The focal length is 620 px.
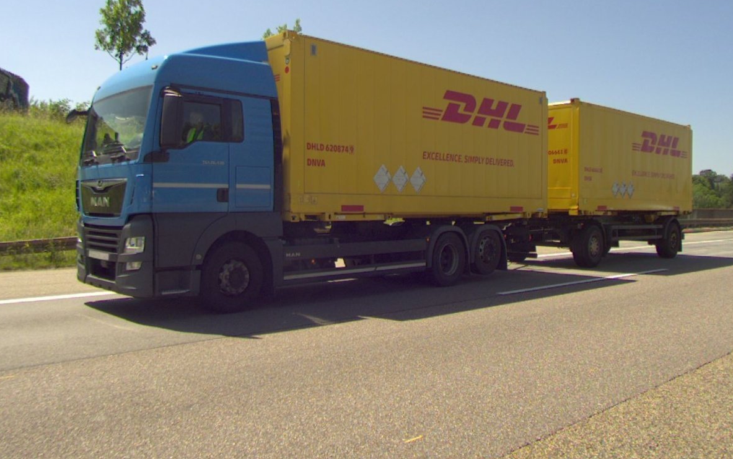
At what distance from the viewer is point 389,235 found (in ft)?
38.6

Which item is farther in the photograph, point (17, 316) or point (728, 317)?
point (728, 317)

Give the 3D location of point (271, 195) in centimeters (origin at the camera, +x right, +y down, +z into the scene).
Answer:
(-139, -47, 876)

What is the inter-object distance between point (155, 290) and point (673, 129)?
16783 mm

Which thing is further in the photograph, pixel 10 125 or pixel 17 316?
pixel 10 125

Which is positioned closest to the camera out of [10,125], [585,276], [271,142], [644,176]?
[271,142]

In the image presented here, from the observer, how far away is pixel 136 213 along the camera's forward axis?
25.6ft

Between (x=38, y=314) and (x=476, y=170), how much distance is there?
816cm

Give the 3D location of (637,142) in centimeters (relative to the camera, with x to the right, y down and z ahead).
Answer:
(732, -228, 1747)

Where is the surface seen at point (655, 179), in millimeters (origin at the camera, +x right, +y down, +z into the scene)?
(8118, -1377, 18311)

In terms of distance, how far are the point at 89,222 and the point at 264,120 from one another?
3.01m

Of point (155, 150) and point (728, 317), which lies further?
point (728, 317)

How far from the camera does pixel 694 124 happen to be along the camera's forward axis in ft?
66.6

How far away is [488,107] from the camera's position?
41.1ft

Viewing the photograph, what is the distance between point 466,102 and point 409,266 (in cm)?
335

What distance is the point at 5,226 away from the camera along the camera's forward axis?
51.6ft

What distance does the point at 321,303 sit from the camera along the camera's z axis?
30.4 ft

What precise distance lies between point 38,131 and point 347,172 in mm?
15684

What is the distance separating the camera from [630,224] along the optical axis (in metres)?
17.5

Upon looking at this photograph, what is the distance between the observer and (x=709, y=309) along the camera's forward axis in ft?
31.1

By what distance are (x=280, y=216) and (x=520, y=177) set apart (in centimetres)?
645

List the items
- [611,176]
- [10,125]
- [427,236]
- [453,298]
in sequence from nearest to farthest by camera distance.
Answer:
[453,298]
[427,236]
[611,176]
[10,125]

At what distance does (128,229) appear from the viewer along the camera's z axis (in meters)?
7.77
